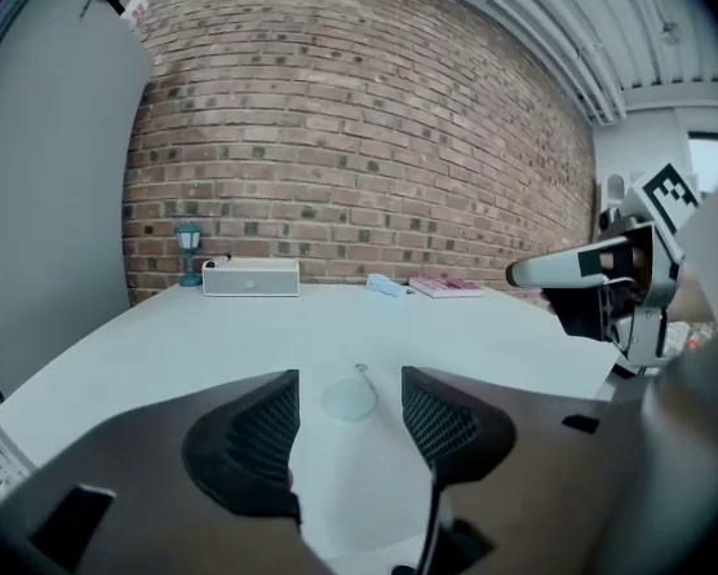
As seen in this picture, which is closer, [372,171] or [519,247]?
[372,171]

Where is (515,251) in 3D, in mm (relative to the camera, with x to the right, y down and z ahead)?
(852, -187, 888)

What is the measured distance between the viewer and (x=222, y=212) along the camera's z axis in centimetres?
48.5

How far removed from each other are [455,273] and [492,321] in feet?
1.240

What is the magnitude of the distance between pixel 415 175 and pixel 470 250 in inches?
16.11

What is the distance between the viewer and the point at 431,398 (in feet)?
0.223

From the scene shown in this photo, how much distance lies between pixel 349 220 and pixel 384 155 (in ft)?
0.831

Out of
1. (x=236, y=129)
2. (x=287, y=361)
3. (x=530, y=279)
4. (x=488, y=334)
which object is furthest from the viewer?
(x=236, y=129)

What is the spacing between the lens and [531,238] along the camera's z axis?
35.77 inches

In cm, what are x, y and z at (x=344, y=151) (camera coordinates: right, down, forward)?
(-4.5, -42.6, 53.1)

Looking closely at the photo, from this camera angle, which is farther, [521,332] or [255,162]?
[255,162]

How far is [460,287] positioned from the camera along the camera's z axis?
0.642 metres

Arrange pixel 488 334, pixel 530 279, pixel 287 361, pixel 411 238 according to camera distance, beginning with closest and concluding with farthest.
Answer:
pixel 530 279, pixel 287 361, pixel 488 334, pixel 411 238

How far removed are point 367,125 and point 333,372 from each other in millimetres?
700

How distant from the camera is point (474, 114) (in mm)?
601

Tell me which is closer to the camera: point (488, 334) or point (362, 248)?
point (488, 334)

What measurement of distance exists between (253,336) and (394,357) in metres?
0.230

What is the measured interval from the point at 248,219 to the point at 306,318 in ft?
1.221

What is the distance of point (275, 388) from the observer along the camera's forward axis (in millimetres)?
73

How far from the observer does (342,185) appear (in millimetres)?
564

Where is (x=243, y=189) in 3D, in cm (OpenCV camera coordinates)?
(-34.2, -28.9, 48.4)

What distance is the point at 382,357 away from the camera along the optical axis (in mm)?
290

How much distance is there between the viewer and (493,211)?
76.6 centimetres
